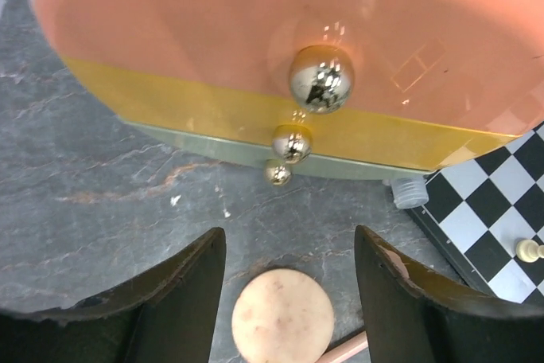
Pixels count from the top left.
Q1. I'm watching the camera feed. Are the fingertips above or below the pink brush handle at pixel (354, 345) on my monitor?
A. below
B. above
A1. B. above

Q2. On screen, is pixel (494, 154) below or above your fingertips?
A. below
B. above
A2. B. above

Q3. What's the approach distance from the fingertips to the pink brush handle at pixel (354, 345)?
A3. 0.6 cm

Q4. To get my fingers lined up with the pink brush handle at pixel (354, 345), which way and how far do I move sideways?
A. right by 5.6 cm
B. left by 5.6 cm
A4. A. right by 5.6 cm

